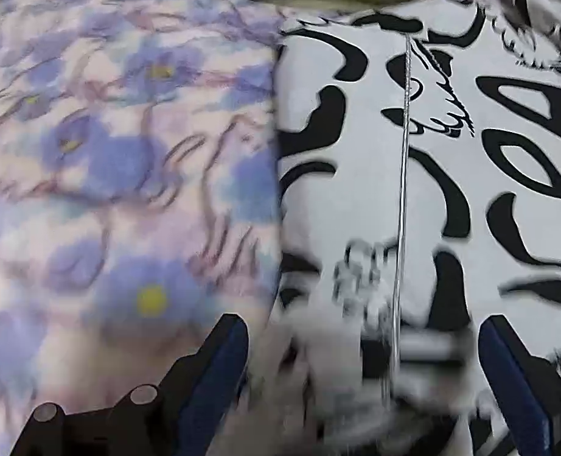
Need depth of the graffiti-print shirt at x=483, y=189 from the camera. A rough figure will do. 180 millimetres.
Pixel x=475, y=448 — depth? A rough figure will do. 127 millimetres.
Which one's nearer, pixel x=342, y=150 or pixel x=362, y=321? Pixel x=362, y=321.
What distance is there between pixel x=342, y=150 and the graffiti-print shirt at x=483, y=189? A rough figure will do. 81 millimetres.
How far does pixel x=305, y=326 lie from the point of view of this shot? A rough figure will do. 149 millimetres.
distance camera pixel x=140, y=60
A rough figure will do. 231 millimetres.
For this photo, is pixel x=143, y=5 or pixel x=262, y=327 closer to the camera? Pixel x=262, y=327.
What's the length of the vector from pixel x=140, y=60 to pixel x=362, y=321? A rough figure will do. 219 millimetres.
